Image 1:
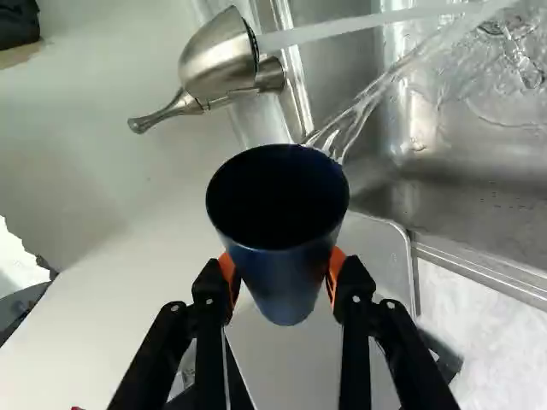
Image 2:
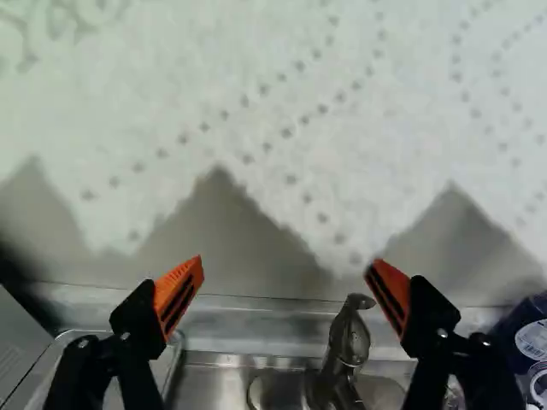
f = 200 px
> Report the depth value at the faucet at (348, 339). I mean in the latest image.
22.9 cm
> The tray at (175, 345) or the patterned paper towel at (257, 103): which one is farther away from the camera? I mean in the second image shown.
the tray
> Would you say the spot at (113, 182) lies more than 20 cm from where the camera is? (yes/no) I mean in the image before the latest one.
yes
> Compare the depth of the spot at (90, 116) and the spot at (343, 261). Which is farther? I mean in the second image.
the spot at (343, 261)
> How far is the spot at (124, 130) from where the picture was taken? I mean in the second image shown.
21.9 cm
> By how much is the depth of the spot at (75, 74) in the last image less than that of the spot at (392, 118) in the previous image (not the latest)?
24.1 cm
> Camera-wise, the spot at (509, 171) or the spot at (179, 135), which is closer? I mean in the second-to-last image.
the spot at (509, 171)
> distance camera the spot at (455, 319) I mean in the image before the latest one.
30.4 cm
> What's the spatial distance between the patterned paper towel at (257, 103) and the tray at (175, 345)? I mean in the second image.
41.5 cm
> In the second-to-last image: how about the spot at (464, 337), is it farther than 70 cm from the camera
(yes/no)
no
